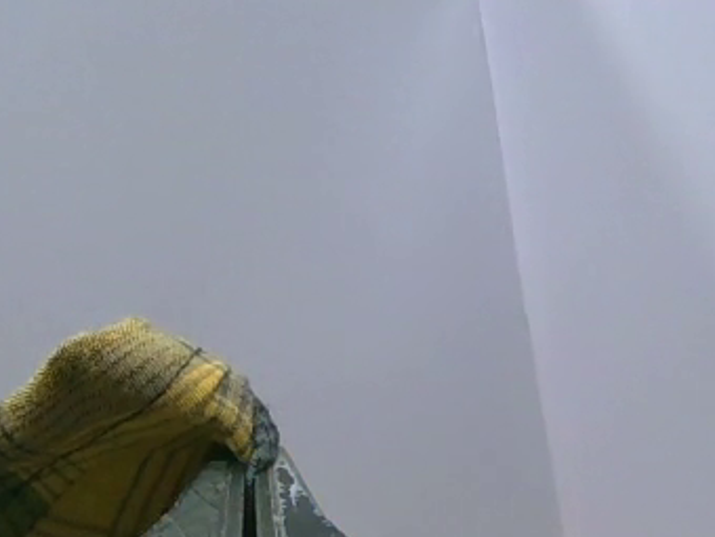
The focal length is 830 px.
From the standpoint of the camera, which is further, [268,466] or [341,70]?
[341,70]

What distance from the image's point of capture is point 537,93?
0.79 m

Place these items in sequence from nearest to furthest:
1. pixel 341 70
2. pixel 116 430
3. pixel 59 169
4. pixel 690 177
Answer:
pixel 116 430 < pixel 690 177 < pixel 59 169 < pixel 341 70

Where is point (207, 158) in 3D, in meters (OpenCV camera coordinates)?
(-0.138, -0.099, 0.757)

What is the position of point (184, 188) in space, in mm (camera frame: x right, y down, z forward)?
(-158, -72, 748)

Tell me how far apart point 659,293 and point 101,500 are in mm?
588

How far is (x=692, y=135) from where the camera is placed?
59.2 cm

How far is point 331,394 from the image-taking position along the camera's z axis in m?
0.80

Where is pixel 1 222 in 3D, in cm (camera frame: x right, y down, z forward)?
(-30.6, -4.1, 68.8)

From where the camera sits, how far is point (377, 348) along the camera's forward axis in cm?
81.4

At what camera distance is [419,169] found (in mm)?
834

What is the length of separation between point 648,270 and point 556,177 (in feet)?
0.49

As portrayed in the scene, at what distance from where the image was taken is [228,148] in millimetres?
765

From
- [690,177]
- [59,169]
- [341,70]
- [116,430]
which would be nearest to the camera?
[116,430]

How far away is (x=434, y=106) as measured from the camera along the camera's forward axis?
841 millimetres

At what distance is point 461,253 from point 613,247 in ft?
0.58

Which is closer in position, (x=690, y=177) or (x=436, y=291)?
(x=690, y=177)

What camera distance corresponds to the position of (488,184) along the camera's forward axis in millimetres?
859

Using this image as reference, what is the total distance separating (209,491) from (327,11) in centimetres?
74.5

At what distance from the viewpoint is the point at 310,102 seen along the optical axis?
0.80m

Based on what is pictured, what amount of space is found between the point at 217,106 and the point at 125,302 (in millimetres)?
197

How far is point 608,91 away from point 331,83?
0.25 m

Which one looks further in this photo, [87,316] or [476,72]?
[476,72]
